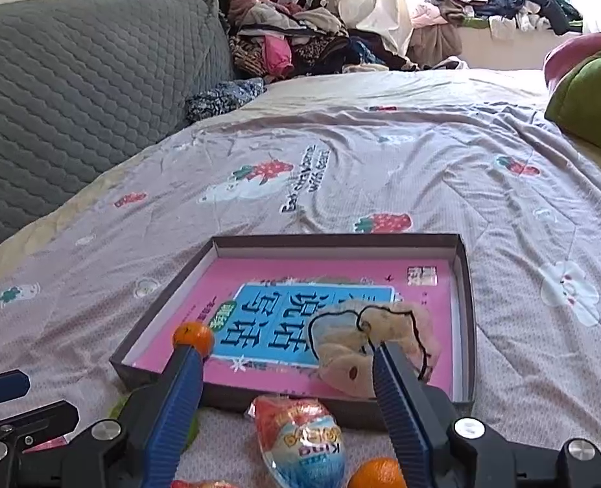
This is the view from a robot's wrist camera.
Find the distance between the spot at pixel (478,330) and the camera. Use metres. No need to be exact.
0.32m, roughly.
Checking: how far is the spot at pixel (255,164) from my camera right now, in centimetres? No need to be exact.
That's 76cm.
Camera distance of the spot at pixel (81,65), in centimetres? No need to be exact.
Looks like 94cm.
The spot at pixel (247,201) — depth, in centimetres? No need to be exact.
63cm.
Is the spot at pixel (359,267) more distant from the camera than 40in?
No.
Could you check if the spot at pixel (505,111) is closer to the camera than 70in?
Yes.
